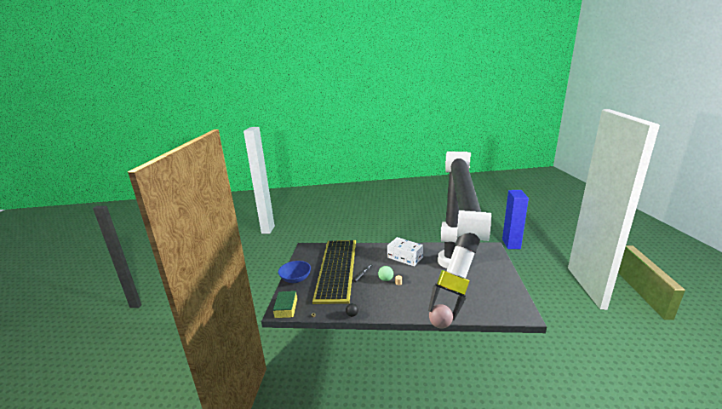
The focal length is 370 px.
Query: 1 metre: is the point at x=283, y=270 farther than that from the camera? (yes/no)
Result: yes
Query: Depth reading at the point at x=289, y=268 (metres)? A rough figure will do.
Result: The point at x=289, y=268 is at a depth of 1.5 metres.
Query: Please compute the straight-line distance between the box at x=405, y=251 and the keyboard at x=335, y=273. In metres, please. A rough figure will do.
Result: Straight-line distance, the box at x=405, y=251 to the keyboard at x=335, y=273: 0.3 metres.
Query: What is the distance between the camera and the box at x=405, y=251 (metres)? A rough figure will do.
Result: The camera sees the box at x=405, y=251 at a depth of 1.5 metres.
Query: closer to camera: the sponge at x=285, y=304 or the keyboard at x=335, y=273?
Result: Between the keyboard at x=335, y=273 and the sponge at x=285, y=304, the nearer to the camera turns out to be the sponge.
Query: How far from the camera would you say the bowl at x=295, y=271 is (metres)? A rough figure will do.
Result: Looking through the camera, the bowl at x=295, y=271 is about 1.5 metres away.
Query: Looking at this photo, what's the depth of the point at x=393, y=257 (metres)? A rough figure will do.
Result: The point at x=393, y=257 appears at a camera distance of 1.5 metres.
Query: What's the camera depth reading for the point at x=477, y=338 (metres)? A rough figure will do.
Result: The scene depth at the point at x=477, y=338 is 2.2 metres.
